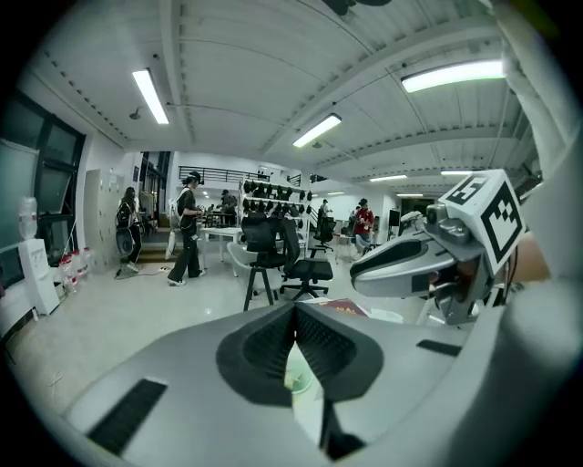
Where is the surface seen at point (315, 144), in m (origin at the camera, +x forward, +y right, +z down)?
(2.369, 0.480, -1.738)

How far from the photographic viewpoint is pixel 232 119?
6.653ft

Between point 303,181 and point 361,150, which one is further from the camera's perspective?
point 303,181

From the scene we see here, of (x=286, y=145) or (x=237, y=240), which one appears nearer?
(x=237, y=240)

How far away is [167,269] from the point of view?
1.927 m

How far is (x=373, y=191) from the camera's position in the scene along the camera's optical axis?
4686mm

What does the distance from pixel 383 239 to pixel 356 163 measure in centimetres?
325.7

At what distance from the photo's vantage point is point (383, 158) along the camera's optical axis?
9.755 feet

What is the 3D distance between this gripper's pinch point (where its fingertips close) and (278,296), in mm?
1776

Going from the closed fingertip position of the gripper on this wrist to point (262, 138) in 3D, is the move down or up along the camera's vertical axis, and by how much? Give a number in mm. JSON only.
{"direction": "up", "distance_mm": 2266}

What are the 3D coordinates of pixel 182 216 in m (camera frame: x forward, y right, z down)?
(1.633, -1.515, -0.247)

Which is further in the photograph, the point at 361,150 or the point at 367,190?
the point at 367,190

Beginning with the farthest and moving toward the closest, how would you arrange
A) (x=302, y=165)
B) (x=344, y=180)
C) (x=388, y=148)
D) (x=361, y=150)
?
(x=344, y=180) > (x=302, y=165) > (x=361, y=150) > (x=388, y=148)

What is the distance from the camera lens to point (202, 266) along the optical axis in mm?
2357

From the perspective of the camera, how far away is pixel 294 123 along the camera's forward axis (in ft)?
6.549

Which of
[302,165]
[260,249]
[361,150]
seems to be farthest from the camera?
[302,165]

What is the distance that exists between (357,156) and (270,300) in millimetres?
3615

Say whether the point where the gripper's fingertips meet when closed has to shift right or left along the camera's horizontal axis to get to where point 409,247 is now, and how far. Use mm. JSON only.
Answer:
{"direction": "right", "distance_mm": 142}

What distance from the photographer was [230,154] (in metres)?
3.097

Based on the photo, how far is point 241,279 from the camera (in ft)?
6.946

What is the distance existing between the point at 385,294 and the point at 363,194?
18.470 feet

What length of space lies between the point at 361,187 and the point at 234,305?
5.422 meters

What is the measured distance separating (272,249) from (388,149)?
3.140m

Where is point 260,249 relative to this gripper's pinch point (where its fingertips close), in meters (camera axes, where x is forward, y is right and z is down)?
(1.844, -0.452, 0.167)

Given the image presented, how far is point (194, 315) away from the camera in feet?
3.871

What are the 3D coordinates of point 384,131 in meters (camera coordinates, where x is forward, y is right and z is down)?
(1.961, 1.794, -1.957)

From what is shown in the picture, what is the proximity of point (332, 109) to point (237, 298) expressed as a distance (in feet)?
10.179
